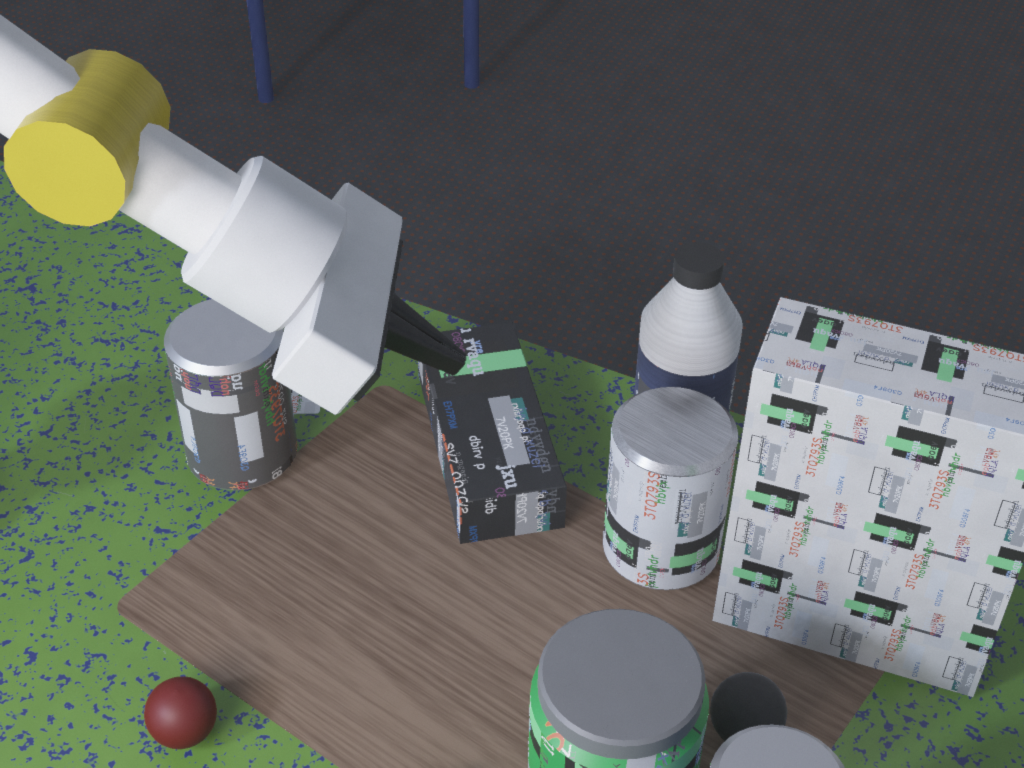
<question>Now determine: point [872, 43] or the jar @ [618, 695], which is farther from the camera?</question>
<answer>Between point [872, 43] and the jar @ [618, 695], the one lying at greater depth is point [872, 43].</answer>
<question>How far back from the lens is the can @ [668, 487]?</question>
<answer>Measured from the camera, the can @ [668, 487] is 86.6 cm away.</answer>
<question>What's the camera depth reading for the ball @ [180, 712]?</question>
<answer>The camera is separated from the ball @ [180, 712] by 82.2 cm.</answer>
<question>Is point [442, 448] less than 150 cm from the camera?</question>
<answer>Yes.</answer>
<question>What's the distance from my viewpoint to point [554, 485]?</question>
<answer>Seen from the camera, point [554, 485] lies at a depth of 94.3 cm.</answer>
<question>How far into the scene is point [309, 599], counting from the camera?</question>
<answer>The distance from the camera to point [309, 599] is 92.5 cm.</answer>
<question>Quick one: depth of point [30, 749]?</question>
<answer>From the viewpoint of this photo, point [30, 749] is 84.6 cm away.</answer>
<question>The can @ [668, 487] is how far from the jar @ [618, 695]?</question>
<answer>The distance separating the jar @ [618, 695] and the can @ [668, 487] is roughly 16.9 cm.</answer>
